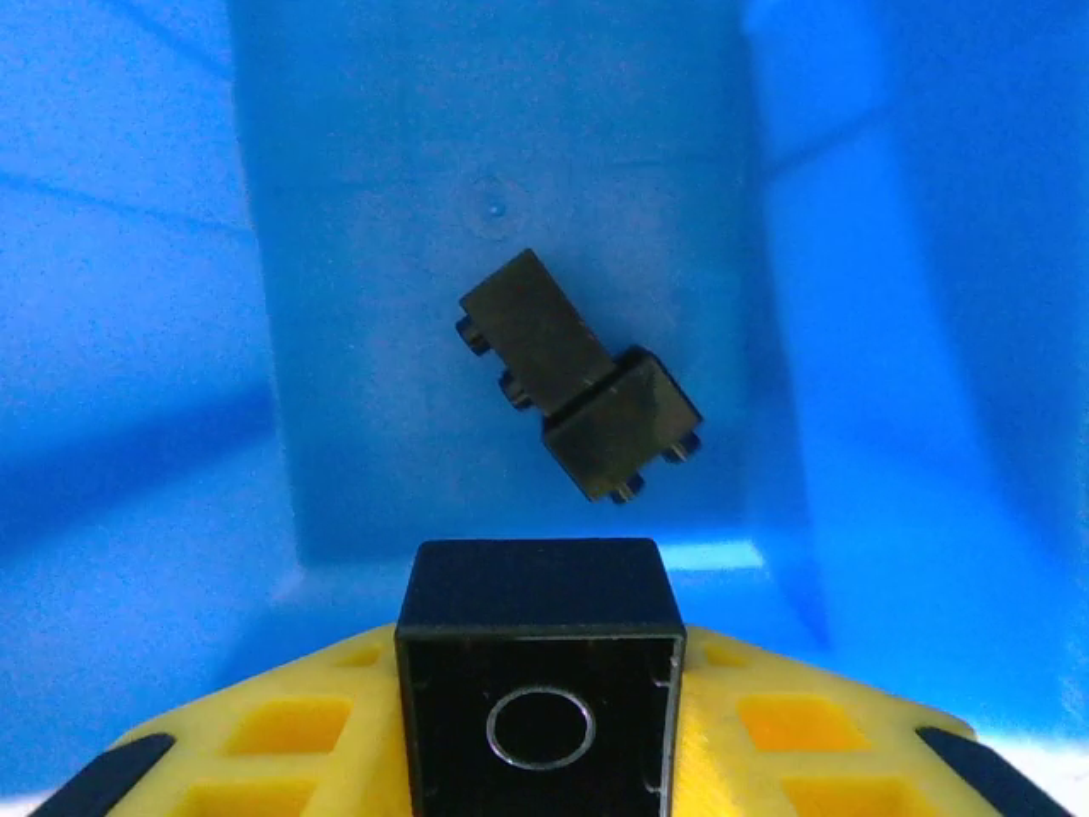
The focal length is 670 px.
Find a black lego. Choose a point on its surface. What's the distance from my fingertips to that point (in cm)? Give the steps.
Where the fingertips would meet: at (540, 663), depth ≈ 9.3 cm
Black lego: at (531, 681), depth ≈ 7.3 cm
Forward = object depth - fingertip depth = 7.3 - 9.3 = -2.0 cm
Right of the fingertips ≈ -0.1 cm
Down from the fingertips ≈ -0.6 cm
Straight-line distance = sqrt(forward^2 + right^2 + down^2) = sqrt((-2.0)^2 + (-0.1)^2 + (-0.6)^2) = 2.1 cm
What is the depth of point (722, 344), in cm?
17.4
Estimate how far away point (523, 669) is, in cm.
7.2
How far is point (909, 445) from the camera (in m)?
0.105
